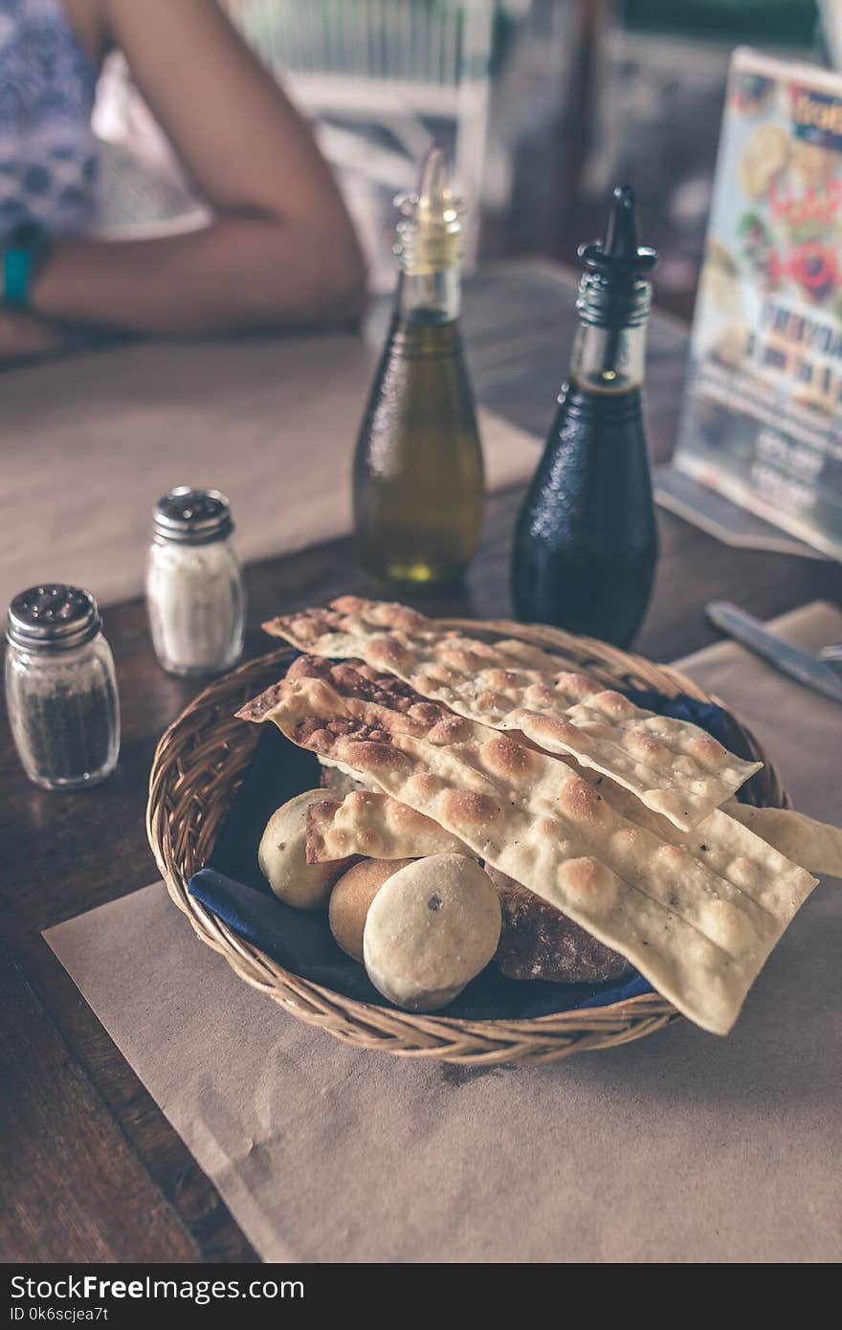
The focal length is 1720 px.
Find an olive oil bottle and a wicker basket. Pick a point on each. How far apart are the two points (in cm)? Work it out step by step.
Olive oil bottle: pixel (596, 457), depth ≈ 73.6 cm
Wicker basket: pixel (205, 805), depth ≈ 67.2 cm
Gap in the image plane ≈ 21.4 cm
Depth gap = 73.6 - 67.2 = 6.4 cm
Straight-line distance = √(gap in the image plane² + depth gap²) = √(21.4² + 6.4²) = 22.3 cm
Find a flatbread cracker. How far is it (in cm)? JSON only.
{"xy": [558, 841], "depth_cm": 58.3}
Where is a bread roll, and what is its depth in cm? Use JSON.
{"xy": [432, 931], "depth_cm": 57.2}
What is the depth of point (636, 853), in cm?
58.8
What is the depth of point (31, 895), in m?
0.653
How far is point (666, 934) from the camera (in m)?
0.565
